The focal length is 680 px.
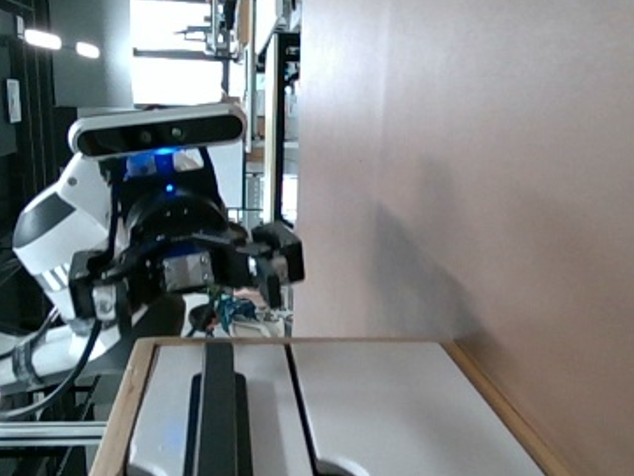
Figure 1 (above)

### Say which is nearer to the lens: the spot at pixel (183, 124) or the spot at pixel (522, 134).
The spot at pixel (522, 134)

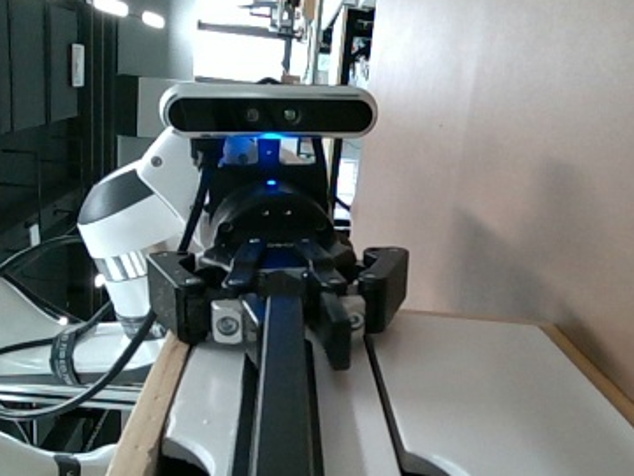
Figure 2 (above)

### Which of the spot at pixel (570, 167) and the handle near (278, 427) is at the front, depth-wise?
The handle near (278, 427)

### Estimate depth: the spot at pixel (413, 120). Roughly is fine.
88 cm

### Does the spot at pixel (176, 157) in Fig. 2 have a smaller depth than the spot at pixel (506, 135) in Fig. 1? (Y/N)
N

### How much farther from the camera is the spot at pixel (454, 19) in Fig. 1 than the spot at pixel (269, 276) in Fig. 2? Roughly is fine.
19 cm

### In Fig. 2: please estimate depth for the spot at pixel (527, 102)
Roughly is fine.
48 cm

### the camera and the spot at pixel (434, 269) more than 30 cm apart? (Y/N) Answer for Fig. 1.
Y

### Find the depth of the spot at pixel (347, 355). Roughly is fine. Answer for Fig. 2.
28 cm

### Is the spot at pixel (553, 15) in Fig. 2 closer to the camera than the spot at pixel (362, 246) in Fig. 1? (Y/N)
Y

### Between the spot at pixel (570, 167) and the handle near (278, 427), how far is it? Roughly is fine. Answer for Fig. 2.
29 cm

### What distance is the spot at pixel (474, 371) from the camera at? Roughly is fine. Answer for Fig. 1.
40 cm

